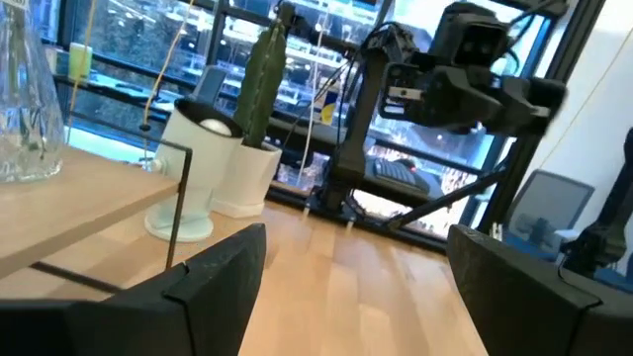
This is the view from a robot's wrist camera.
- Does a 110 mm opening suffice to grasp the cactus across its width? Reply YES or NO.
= YES
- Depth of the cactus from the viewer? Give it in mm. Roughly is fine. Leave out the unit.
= 586
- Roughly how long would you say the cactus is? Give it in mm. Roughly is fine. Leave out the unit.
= 234
